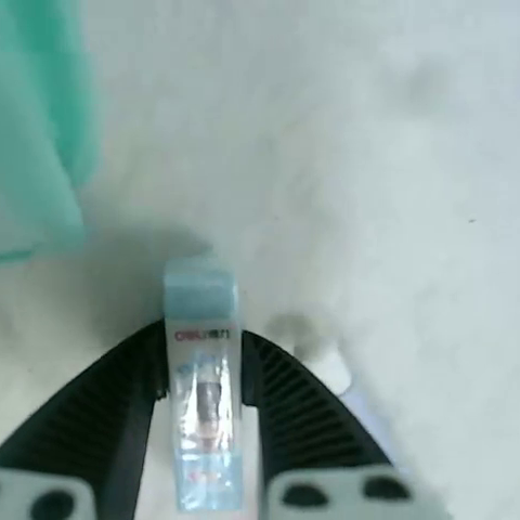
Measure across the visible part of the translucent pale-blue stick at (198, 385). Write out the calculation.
Real size ≈ 1.9 cm
Endpoints: (169, 387), (241, 383)
Size in pixels = sqrt((241 - 169)^2 + (387 - 383)^2) = 72 px
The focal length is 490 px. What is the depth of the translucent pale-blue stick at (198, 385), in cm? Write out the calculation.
Distance = focal length * real size / size in pixels = 490 * 1.9 / 72 = 12.9 cm
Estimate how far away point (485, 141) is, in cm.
14.7
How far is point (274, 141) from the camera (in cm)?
14.2
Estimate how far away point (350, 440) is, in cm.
8.8
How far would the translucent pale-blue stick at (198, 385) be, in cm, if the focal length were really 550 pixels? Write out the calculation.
Distance = focal length * real size / size in pixels = 550 * 1.9 / 72 = 14.5 cm
